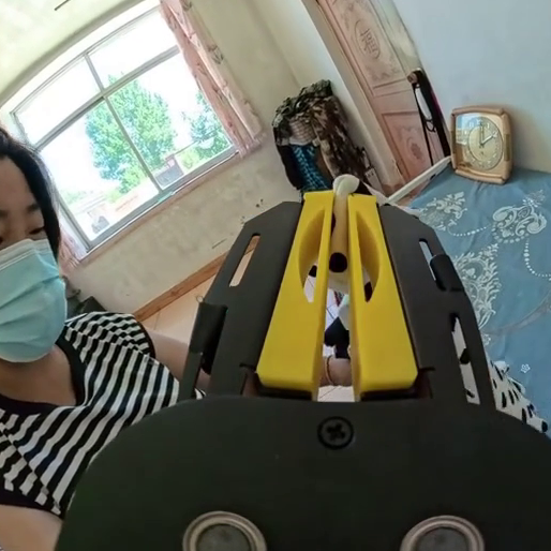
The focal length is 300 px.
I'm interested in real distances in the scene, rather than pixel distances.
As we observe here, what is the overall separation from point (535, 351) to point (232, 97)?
3.543 metres

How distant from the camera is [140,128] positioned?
10.984ft

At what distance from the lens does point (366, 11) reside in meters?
1.379

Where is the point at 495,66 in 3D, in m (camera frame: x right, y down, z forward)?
(0.937, -0.864, 0.832)

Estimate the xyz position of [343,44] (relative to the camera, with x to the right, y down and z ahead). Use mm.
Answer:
(505, -1903, 1948)

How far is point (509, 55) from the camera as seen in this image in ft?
2.380

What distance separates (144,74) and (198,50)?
0.827 metres

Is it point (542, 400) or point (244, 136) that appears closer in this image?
point (542, 400)

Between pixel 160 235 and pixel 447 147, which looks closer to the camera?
pixel 447 147

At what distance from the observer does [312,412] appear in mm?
56

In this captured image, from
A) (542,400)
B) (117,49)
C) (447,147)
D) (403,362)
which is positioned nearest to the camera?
(403,362)

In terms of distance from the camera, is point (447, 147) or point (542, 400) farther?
point (447, 147)

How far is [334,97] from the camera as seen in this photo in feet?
8.073

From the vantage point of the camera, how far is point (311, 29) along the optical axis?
6.704 feet

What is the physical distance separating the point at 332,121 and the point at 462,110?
150.8cm

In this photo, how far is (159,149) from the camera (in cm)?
347.7

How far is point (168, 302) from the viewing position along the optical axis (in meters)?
4.069

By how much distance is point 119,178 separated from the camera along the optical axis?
357.6 cm

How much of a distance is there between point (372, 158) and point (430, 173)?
138.6cm

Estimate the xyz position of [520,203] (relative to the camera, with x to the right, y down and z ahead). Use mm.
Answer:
(1022, -254, 954)

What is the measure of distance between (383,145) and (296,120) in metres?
0.861

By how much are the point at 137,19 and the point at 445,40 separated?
3.816 meters

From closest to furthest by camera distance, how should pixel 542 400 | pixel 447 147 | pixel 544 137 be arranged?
1. pixel 542 400
2. pixel 544 137
3. pixel 447 147
